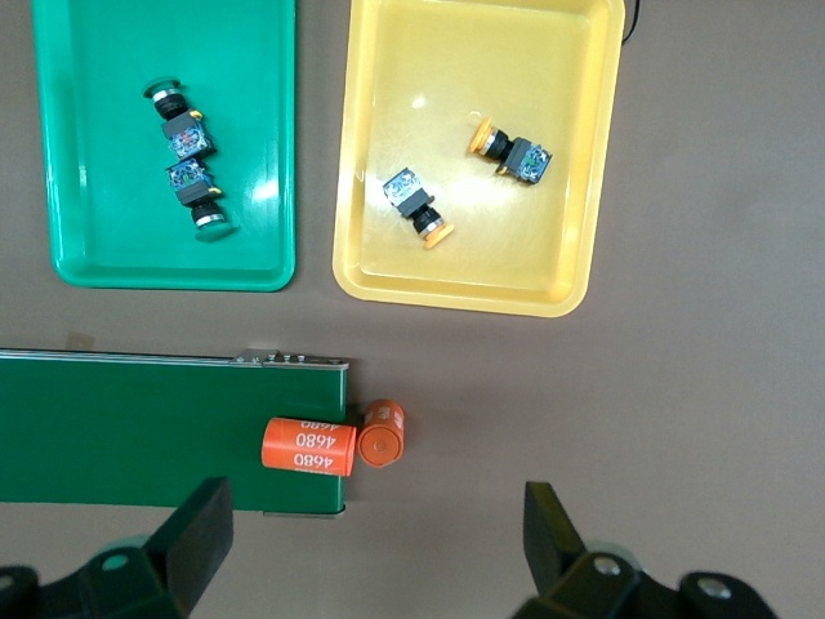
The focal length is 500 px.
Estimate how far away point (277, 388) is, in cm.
48.7
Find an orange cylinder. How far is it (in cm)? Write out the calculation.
Position in the image: (297, 445)
Edges: (263, 441), (353, 452)
Span in the image = sqrt((353 - 263)**2 + (452 - 441)**2) = 91 px
Actual span ~ 8.5 cm
Distance = focal length * actual span / span in the image = 500 * 8.5 / 91 = 46.7 cm
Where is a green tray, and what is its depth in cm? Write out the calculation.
Position in the image: (121, 226)
Edges: (44, 145), (293, 145)
Span in the image = 293 - 44 = 249 px
Actual span ~ 25.1 cm
Distance = focal length * actual span / span in the image = 500 * 25.1 / 249 = 50.4 cm
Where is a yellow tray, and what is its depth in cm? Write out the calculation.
Position in the image: (433, 65)
Edges: (342, 139), (603, 160)
Span in the image = sqrt((603 - 342)**2 + (160 - 139)**2) = 262 px
Actual span ~ 26.3 cm
Distance = focal length * actual span / span in the image = 500 * 26.3 / 262 = 50.2 cm
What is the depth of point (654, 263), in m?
0.541
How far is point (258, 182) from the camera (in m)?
0.526
